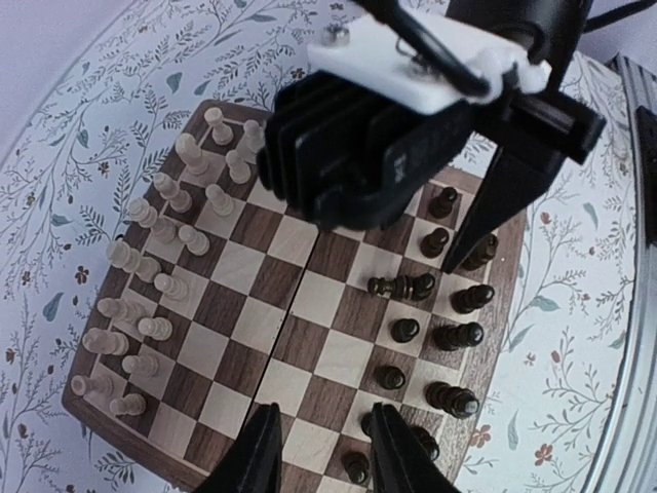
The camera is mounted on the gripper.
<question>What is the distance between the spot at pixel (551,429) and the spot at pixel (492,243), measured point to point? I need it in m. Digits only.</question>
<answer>0.166</answer>
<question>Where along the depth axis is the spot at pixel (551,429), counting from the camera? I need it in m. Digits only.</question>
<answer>0.208</answer>
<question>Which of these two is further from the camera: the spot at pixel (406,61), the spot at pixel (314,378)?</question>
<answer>spot at pixel (314,378)</answer>
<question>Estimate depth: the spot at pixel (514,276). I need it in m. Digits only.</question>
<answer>0.224</answer>
